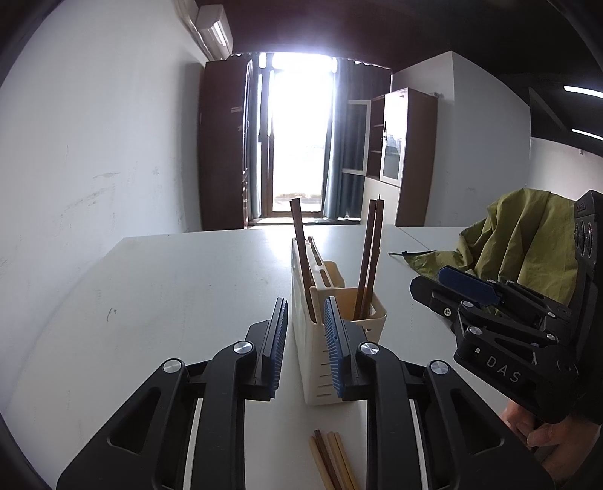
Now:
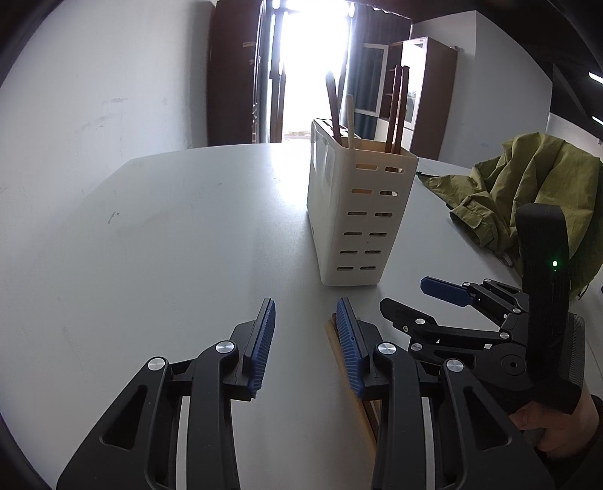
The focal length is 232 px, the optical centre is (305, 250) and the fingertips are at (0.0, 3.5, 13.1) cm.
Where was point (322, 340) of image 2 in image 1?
[305, 452]
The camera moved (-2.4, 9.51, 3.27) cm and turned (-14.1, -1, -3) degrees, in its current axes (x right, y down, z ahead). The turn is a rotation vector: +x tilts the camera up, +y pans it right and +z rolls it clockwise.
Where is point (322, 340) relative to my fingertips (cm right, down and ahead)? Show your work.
In image 1: (305, 452)
Lens distortion: too large to triangulate
Depth ~ 21.7 cm
Right of the camera ~ 1.6 cm
Down from the camera ~ 8.9 cm
Offset = (right, down, depth) - fingertips = (1.6, 8.9, 21.7) - (0.0, 3.5, 13.1) = (1.6, 5.4, 8.6) cm
Would the fingertips close on that exact spot? no
